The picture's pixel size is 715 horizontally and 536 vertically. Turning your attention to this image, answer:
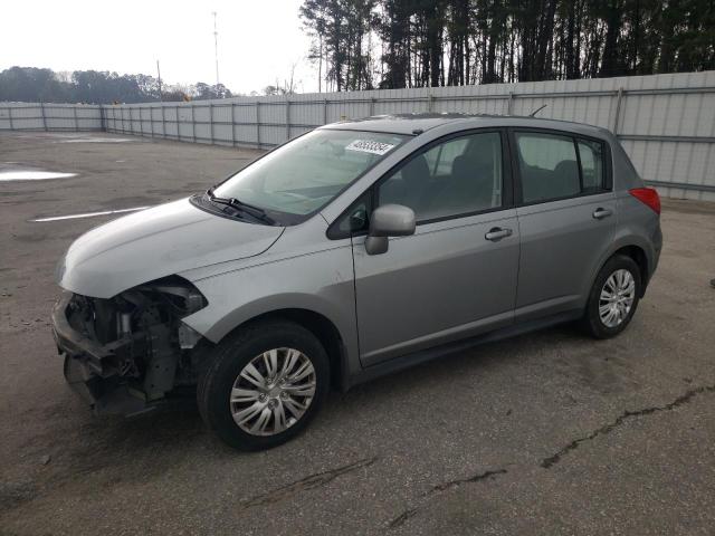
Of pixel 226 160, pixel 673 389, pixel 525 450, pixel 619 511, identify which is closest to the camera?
pixel 619 511

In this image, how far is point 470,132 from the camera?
11.6ft

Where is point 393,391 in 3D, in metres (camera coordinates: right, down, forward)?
(0.23, 0.79, 3.56)

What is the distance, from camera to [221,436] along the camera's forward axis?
109 inches

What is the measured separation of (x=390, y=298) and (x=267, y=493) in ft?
3.88

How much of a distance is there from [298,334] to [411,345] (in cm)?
78

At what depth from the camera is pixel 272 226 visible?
2.96 m

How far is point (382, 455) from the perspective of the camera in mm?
2889

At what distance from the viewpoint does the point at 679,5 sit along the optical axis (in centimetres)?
1764

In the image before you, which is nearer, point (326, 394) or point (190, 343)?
point (190, 343)

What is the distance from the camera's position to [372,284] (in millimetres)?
3023

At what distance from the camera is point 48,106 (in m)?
51.7

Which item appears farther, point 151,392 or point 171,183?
point 171,183

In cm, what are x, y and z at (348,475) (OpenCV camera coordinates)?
(-5, 101, 273)

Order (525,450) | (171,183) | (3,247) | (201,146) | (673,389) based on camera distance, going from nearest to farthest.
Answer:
(525,450) → (673,389) → (3,247) → (171,183) → (201,146)

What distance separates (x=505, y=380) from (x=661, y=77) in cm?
1112

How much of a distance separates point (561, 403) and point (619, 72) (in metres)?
23.1

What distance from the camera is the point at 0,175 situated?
1532 centimetres

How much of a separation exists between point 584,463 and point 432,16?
109 feet

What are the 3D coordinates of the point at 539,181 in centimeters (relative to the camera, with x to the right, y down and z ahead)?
(124, -59, 380)

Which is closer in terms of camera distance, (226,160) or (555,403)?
(555,403)

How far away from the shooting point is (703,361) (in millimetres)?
4031

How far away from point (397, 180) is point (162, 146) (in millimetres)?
30891
